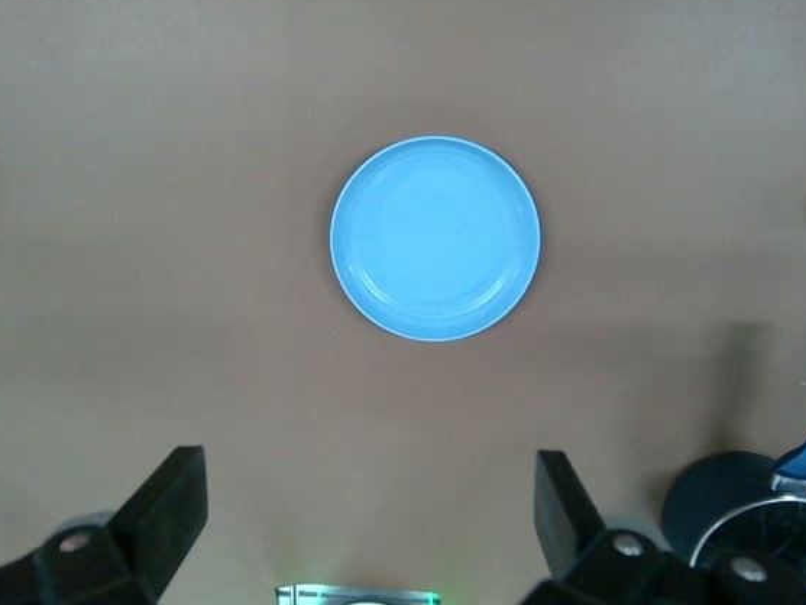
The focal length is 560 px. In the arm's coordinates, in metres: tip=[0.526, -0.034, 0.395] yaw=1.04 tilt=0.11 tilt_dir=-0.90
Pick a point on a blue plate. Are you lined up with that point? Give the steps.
Blue plate: pixel (436, 238)
Going straight down, the gripper lands at: (414, 232)
Error right in the image ≈ 0.021 m
Error up in the image ≈ -0.005 m
Image right, in the arm's axes = (cos(yaw), sin(yaw)) = (cos(1.04), sin(1.04)) = (0.506, 0.862)
Image up, in the arm's axes = (-sin(yaw), cos(yaw)) = (-0.862, 0.506)
Move = error right × image right + error up × image up = 0.021 × (0.506, 0.862) + (-0.005) × (-0.862, 0.506) = (0.015, 0.016) m
Goal = tip + move = (0.526, -0.034) + (0.015, 0.016) = (0.541, -0.018) m
Distance to move = √(0.015² + 0.016²) = 0.022 m
Lined up (within 0.02 m)? 0.022 ≥ 0.02, so no
